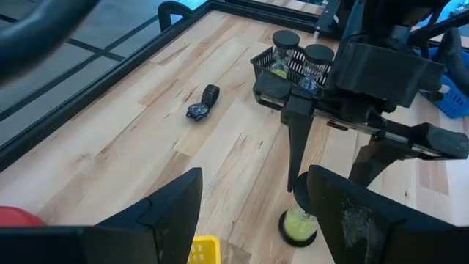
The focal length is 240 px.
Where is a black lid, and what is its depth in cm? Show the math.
Position in the image: (286, 39)
Edges: (272, 39), (299, 39)
Size in the image = 299 − 272 = 27 px
Real size ≈ 4.4 cm
Distance from the camera = focal length × real size / size in the image = 240 × 4.4 / 27 = 39.1 cm
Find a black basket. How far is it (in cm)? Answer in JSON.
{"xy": [262, 61], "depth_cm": 44.8}
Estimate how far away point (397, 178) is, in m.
0.34
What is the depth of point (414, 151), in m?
0.19
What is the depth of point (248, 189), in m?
0.33
